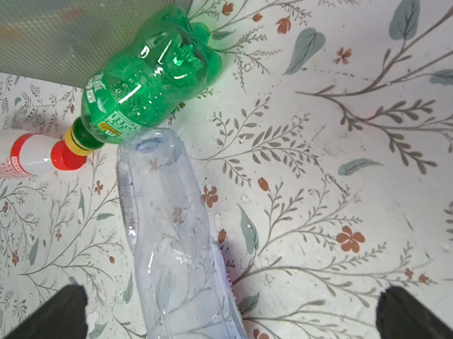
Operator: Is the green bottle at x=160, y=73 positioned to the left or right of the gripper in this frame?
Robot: Should be left.
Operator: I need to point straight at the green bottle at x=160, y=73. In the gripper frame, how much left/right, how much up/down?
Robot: The gripper should go 5.4 centimeters left and 2.5 centimeters up.
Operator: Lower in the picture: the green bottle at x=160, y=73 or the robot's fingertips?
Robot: The robot's fingertips are lower in the picture.
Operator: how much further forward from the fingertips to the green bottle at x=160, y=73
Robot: Around 15.0 centimeters to go.
